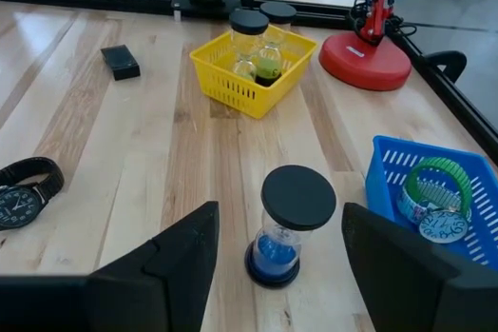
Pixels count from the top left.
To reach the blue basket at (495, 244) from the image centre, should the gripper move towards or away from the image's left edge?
Away from.
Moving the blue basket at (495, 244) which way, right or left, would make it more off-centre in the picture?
Right.
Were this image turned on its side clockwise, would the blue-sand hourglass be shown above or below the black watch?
Below.
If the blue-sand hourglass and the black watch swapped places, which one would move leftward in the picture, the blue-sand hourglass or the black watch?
The blue-sand hourglass.
